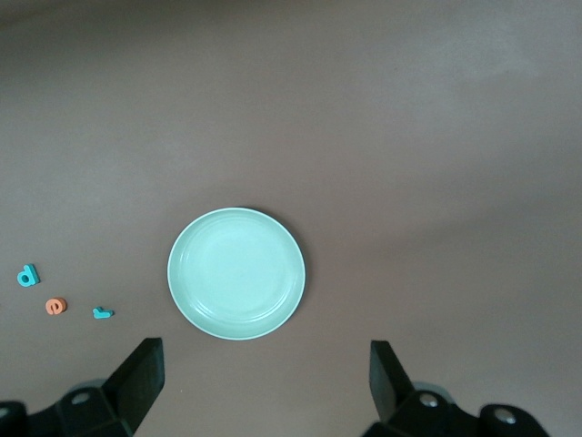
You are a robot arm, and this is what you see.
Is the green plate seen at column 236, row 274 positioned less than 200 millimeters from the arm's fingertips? nope
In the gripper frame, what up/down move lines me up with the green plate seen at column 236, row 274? 64 millimeters down
